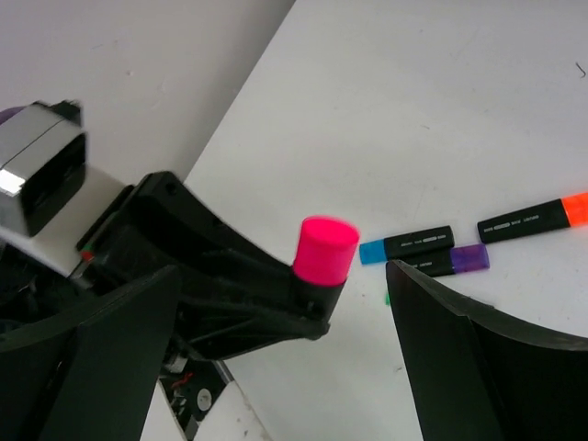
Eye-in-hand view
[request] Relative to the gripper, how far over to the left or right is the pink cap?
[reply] 2 centimeters right or so.
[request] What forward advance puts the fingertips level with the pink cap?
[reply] Close to 1 centimeter.
